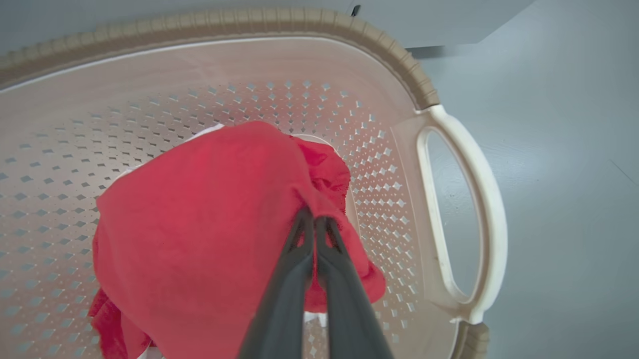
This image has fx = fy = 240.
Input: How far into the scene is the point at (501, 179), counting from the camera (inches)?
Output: 13.6
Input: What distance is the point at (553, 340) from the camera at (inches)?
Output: 15.6
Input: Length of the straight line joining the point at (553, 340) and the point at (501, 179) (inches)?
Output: 12.4
